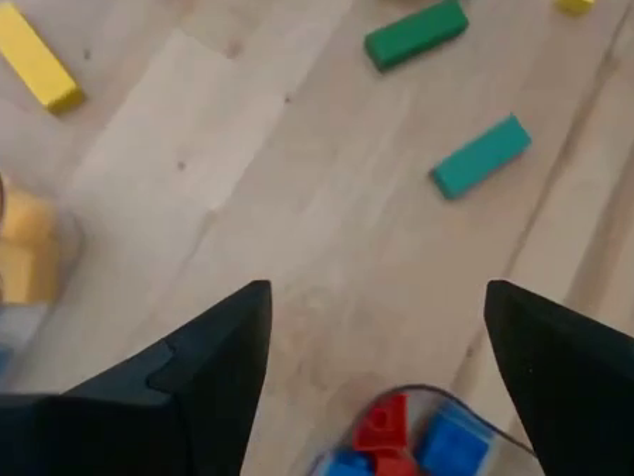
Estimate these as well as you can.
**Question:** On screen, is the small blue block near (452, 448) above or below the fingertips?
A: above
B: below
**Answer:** B

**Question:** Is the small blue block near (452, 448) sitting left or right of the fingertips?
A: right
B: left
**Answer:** A

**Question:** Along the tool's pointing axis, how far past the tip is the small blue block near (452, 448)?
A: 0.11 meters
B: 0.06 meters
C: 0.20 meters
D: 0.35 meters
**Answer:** A

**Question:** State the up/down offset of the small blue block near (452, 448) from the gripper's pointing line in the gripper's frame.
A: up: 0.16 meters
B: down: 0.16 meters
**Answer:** B

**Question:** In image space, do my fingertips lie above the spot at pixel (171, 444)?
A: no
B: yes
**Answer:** B

